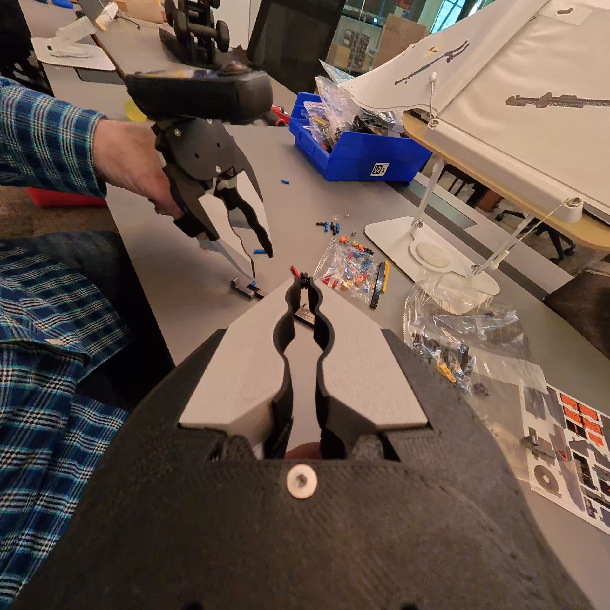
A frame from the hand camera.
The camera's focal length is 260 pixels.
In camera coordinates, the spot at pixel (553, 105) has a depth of 29.8 centimeters.
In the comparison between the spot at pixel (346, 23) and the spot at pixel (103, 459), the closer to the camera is the spot at pixel (103, 459).
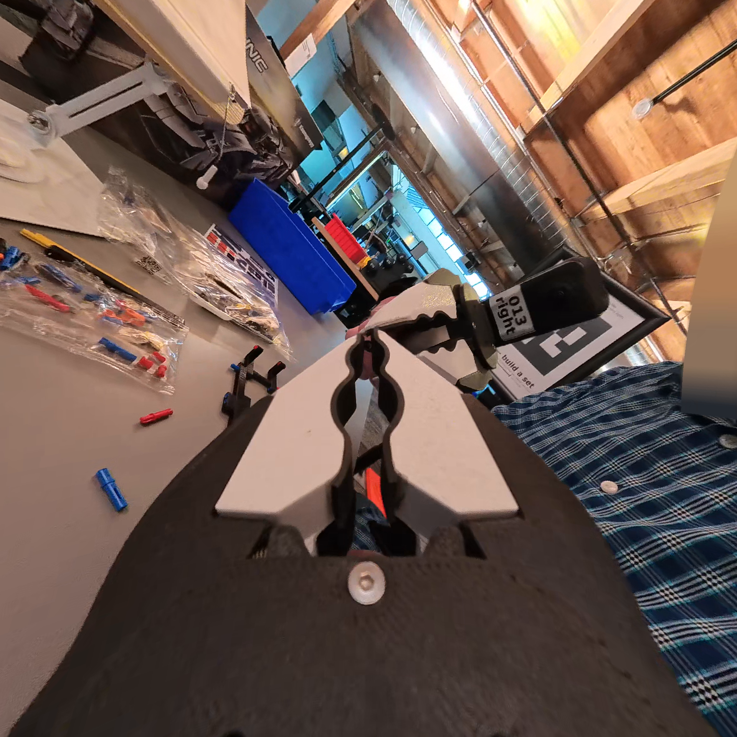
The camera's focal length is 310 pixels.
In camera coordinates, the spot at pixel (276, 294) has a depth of 58.8 centimeters.
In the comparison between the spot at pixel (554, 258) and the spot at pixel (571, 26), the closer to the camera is the spot at pixel (554, 258).
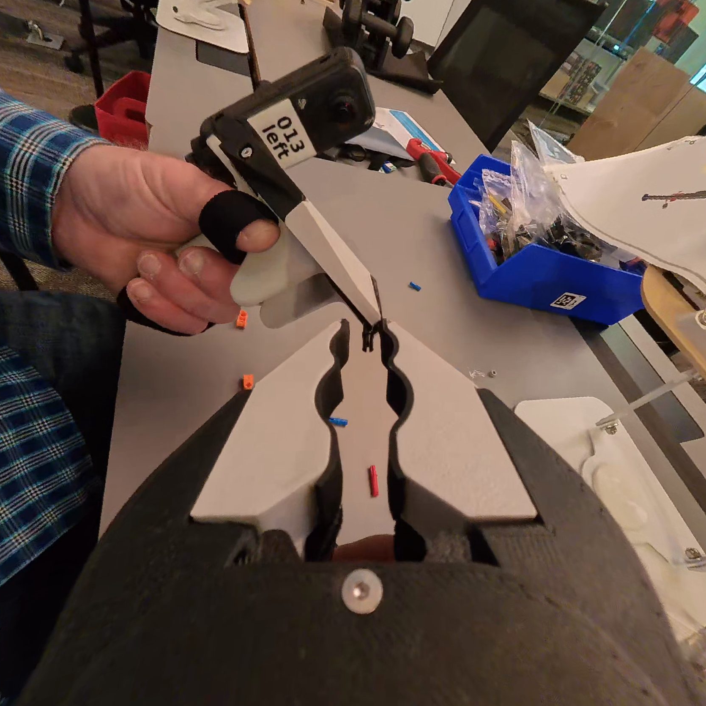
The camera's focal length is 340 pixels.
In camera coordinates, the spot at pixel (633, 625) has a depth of 4.8 centimeters.
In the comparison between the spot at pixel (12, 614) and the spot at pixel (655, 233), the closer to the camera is the spot at pixel (12, 614).
